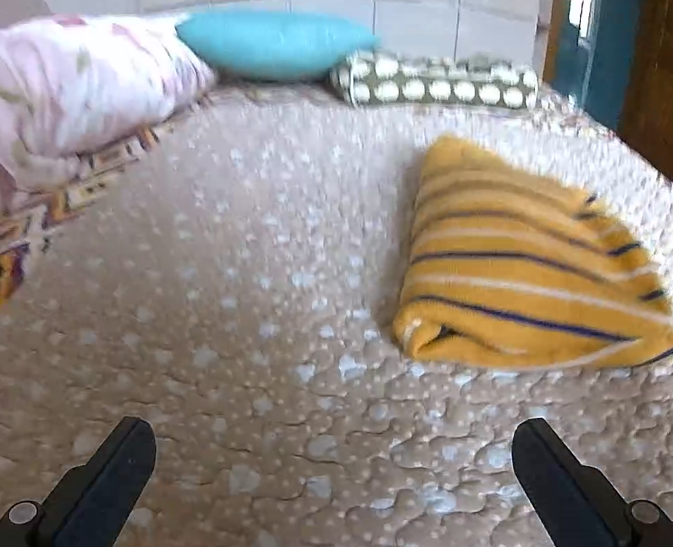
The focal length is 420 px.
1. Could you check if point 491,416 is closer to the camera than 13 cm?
Nope
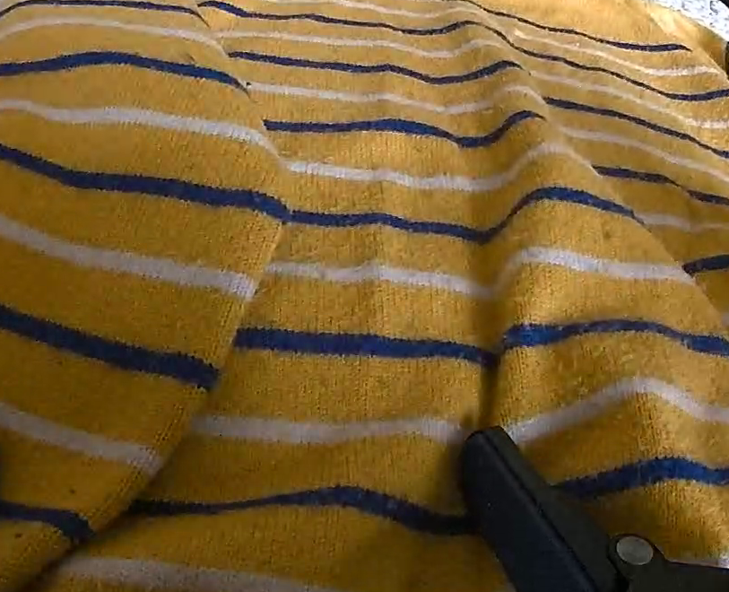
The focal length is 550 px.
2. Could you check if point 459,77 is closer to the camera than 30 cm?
Yep
